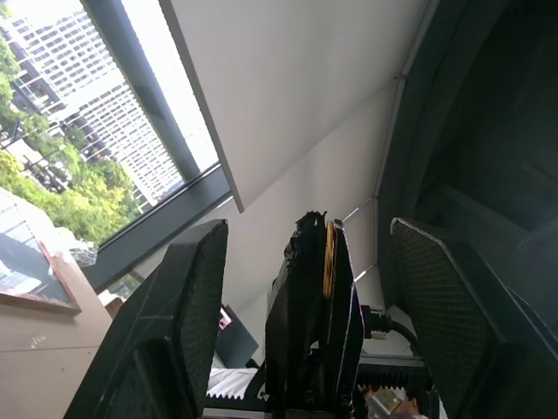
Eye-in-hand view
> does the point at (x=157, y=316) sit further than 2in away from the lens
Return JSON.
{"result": true}
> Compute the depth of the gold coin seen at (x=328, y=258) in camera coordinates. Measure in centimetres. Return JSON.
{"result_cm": 10.7}
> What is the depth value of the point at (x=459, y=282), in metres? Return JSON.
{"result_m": 0.067}
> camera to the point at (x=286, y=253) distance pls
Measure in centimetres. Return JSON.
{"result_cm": 11.4}
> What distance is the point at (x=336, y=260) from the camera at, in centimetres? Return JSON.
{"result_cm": 10.7}
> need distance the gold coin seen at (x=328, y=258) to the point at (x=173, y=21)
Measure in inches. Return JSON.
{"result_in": 39.0}
